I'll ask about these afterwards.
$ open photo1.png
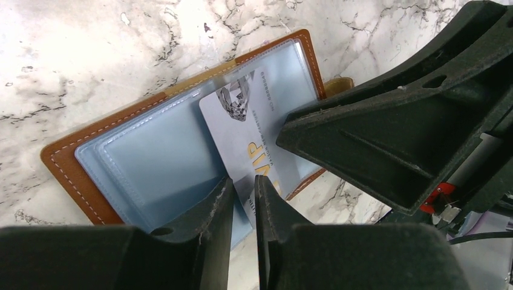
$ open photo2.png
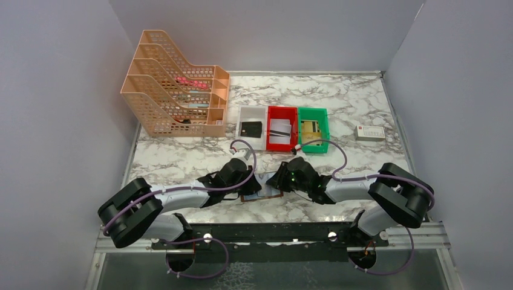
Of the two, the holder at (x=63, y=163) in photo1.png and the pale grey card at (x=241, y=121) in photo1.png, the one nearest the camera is the holder.
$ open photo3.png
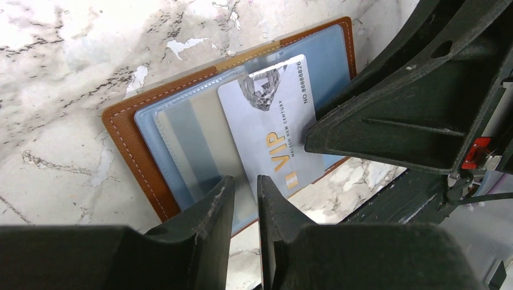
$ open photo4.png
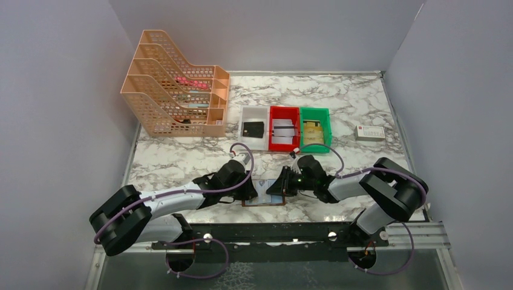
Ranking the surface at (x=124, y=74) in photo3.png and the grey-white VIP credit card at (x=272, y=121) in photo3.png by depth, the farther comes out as the grey-white VIP credit card at (x=272, y=121) in photo3.png.
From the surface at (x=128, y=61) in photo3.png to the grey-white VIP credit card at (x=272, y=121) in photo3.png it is 7.9 centimeters.
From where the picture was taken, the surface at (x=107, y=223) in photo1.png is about 12.6 centimeters away.
